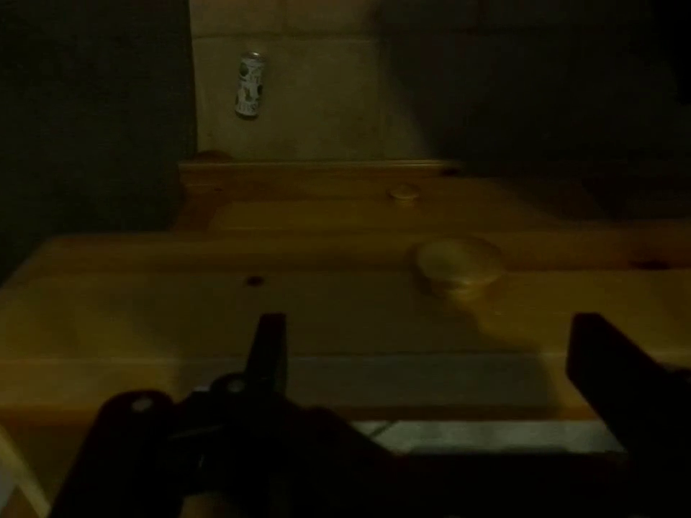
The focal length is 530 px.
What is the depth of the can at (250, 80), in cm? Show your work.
Real span ~ 10.9 cm
Endpoints: (245, 118), (254, 52)
Span in pixels = sqrt((254 - 245)**2 + (118 - 52)**2) = 67 px
Depth = focal length * real span / span in pixels = 530 * 10.9 / 67 = 86.2 cm
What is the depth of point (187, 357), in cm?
25.0
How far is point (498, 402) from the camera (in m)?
0.224
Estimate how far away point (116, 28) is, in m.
0.842
